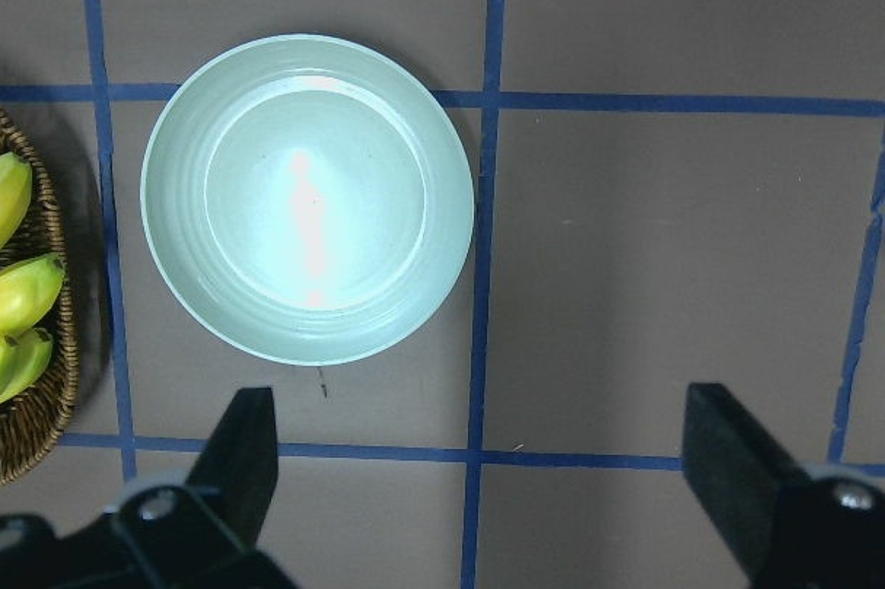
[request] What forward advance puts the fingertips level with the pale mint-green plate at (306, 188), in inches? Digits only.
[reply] 10.5
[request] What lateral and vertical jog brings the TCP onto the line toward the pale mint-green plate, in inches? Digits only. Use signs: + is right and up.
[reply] (-3.7, 0.5)
